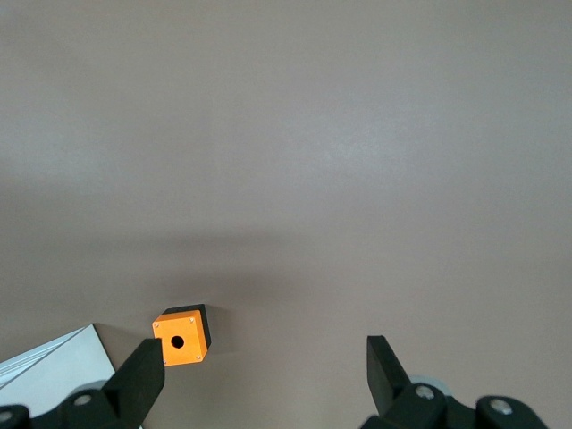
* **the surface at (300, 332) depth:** 620 mm.
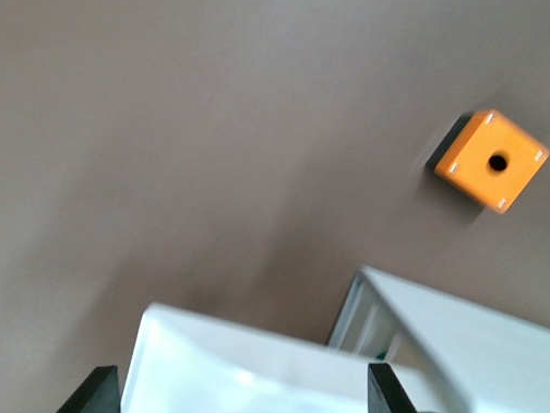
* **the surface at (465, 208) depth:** 494 mm.
